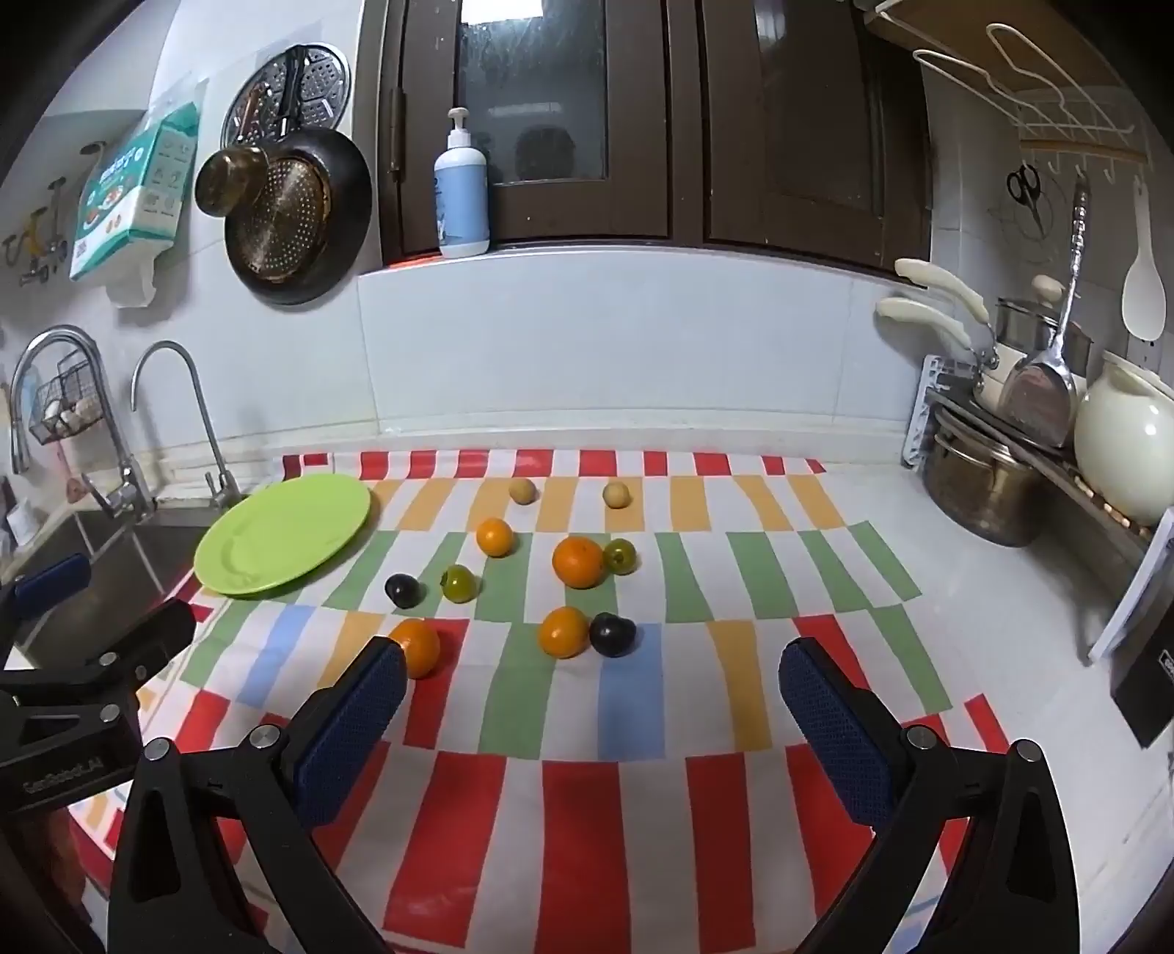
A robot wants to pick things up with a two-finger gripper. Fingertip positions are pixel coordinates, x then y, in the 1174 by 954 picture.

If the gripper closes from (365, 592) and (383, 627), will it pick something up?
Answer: No

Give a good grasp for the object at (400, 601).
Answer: [[377, 609], [434, 586]]

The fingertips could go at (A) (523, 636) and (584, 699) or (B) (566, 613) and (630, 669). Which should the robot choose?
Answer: B

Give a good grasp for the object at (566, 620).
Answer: [[526, 631], [652, 644]]

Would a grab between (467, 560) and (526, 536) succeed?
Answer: Yes

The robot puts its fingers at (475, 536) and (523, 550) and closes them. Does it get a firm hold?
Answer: Yes

